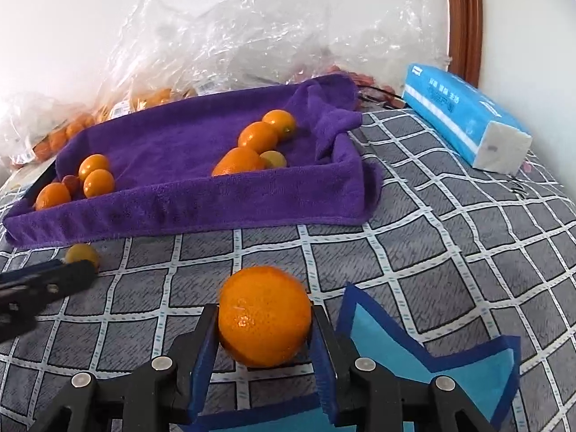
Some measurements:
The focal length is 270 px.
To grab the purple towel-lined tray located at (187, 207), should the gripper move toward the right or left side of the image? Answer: left
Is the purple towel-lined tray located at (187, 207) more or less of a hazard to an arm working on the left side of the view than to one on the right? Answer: more
